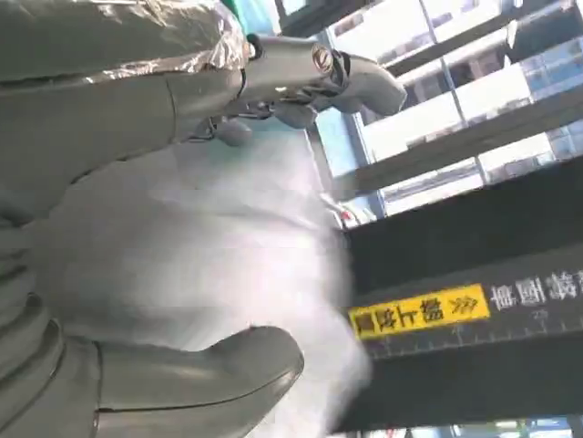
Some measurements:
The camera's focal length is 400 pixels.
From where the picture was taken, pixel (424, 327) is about 11 inches away.
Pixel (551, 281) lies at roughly 9 inches from the camera.
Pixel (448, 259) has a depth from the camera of 10 inches.
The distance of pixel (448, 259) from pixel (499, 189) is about 2 inches.
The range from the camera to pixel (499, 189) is 10 inches.
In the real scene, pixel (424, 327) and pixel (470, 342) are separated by 1 inch, point to point.
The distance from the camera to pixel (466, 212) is 10 inches.
